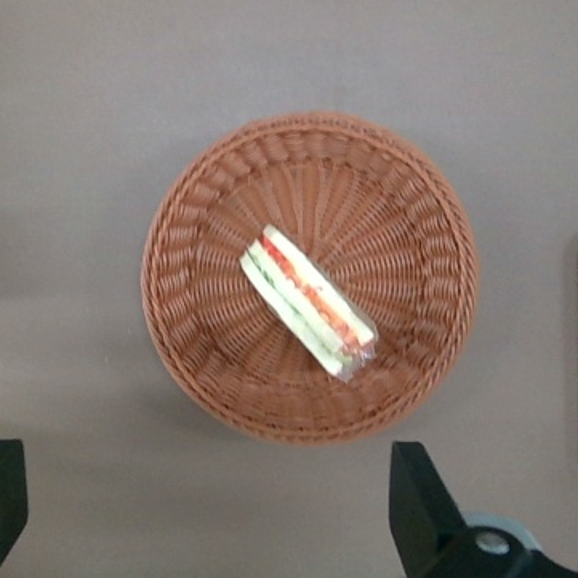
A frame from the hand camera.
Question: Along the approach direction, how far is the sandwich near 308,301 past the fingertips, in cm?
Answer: 34.1 cm

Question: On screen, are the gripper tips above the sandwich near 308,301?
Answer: no

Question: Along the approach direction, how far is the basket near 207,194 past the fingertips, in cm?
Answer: 41.2 cm

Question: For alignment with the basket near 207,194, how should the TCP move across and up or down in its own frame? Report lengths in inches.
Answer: left: 1.3 in, up: 1.4 in

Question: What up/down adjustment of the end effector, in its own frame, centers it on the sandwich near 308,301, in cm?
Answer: down: 4.6 cm

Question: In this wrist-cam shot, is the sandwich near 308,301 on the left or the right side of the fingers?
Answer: right

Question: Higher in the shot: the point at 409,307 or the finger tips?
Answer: the point at 409,307

